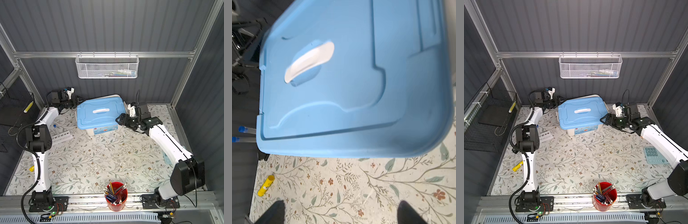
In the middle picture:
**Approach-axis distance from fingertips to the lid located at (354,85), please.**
About 0.090 m

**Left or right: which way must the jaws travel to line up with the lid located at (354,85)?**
Right

